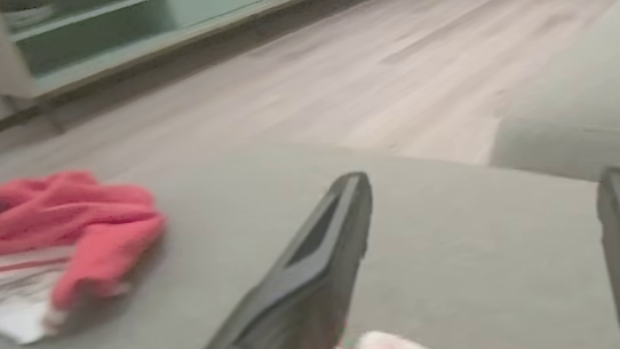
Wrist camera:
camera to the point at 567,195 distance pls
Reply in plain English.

Around 0.33 m.

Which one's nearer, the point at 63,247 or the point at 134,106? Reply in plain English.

Going with the point at 63,247.

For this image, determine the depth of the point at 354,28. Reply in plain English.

The camera is 2.48 m from the point at 354,28.

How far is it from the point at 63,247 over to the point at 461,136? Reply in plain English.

Best guess: 1.00 m.

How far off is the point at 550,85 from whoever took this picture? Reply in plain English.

I'd say 0.55 m.

